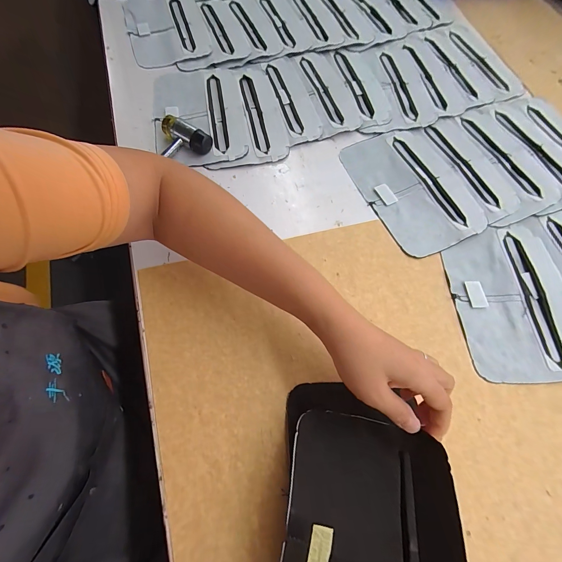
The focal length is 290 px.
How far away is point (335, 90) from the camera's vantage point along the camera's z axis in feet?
1.525

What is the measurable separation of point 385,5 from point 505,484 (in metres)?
0.741

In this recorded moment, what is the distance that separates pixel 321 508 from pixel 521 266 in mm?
359

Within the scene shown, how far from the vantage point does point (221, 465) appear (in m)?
0.266

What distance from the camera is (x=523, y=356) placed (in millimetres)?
333

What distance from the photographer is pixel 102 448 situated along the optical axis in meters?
0.349

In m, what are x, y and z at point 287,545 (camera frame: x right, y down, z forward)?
(0.003, 0.194, 0.214)

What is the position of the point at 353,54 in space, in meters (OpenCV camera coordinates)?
(0.120, -0.386, 0.496)

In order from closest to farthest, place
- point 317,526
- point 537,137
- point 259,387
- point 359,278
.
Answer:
point 317,526 → point 259,387 → point 359,278 → point 537,137

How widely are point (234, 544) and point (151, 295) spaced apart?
0.800 feet

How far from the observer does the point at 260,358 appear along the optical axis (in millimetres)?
306

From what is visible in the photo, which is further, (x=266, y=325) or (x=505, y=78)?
(x=505, y=78)

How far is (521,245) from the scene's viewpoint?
1.269 ft

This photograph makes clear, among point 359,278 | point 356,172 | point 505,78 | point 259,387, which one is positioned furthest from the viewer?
point 505,78

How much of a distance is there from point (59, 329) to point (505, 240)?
507mm

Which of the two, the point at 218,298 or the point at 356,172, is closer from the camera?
the point at 218,298

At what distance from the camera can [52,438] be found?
21.1 cm

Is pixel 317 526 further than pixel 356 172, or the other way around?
pixel 356 172

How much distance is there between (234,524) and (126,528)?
0.245m

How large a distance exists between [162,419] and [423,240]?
0.362 meters

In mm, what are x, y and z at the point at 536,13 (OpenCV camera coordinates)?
(468, -495, 562)

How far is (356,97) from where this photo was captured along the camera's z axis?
17.82 inches

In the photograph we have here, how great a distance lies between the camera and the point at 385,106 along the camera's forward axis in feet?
1.488
